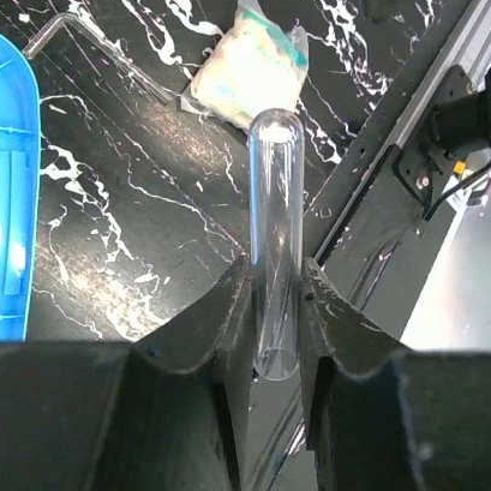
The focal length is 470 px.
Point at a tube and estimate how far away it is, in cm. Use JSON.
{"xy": [275, 137], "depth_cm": 9.8}
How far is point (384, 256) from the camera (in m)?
0.471
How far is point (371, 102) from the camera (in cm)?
49.7
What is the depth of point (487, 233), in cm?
57.8
